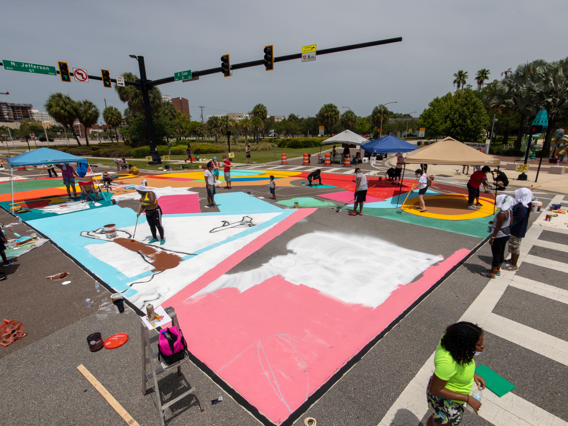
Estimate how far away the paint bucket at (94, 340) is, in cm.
451.6
